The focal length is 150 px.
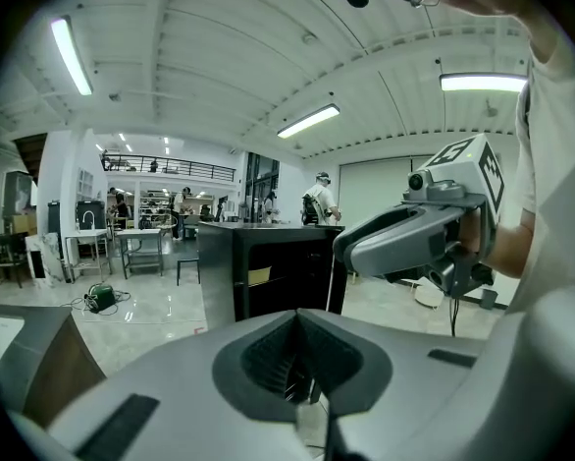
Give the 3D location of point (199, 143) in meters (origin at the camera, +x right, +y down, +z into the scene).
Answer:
(-3.349, -3.326, 4.795)

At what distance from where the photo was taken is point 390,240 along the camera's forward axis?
0.290 ft

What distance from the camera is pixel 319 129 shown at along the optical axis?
263.7 centimetres

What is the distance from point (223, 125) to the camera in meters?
2.578

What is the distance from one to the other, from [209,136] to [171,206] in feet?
6.945

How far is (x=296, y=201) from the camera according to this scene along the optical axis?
4509 mm

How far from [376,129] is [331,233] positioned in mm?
3060

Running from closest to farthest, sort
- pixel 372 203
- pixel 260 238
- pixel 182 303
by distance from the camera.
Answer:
pixel 260 238, pixel 182 303, pixel 372 203

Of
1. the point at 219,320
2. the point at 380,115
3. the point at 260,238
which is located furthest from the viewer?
the point at 380,115

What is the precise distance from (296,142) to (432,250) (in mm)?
3779

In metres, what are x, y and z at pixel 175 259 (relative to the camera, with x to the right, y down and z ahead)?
(-2.376, 0.576, 2.706)

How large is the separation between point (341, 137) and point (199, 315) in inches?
155.66

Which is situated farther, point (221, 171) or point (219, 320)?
point (221, 171)

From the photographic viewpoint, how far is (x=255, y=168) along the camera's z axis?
17.527 ft

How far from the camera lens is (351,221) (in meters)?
3.435

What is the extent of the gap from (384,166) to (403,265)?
12.028 ft

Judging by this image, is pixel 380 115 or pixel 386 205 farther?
pixel 386 205

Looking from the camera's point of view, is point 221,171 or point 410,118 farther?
point 221,171

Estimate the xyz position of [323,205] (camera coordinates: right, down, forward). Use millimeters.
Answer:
(502, -349, 2039)

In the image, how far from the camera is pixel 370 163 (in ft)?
9.790

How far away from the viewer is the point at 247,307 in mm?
294

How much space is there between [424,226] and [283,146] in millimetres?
4052

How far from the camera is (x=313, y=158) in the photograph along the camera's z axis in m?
3.973
